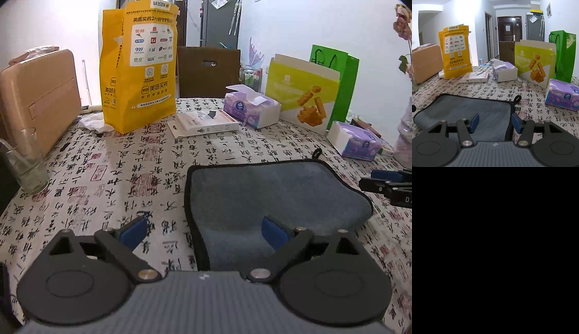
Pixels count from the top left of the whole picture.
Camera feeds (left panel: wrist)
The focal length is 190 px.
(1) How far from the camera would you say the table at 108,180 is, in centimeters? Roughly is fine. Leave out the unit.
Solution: 30
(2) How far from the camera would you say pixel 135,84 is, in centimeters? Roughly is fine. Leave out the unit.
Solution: 36
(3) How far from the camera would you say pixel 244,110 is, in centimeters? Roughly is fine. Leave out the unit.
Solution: 48
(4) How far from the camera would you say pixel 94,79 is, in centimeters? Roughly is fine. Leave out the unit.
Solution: 217
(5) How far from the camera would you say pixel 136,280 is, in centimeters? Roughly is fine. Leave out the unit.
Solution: 5
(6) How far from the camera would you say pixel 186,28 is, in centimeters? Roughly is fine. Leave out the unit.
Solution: 363
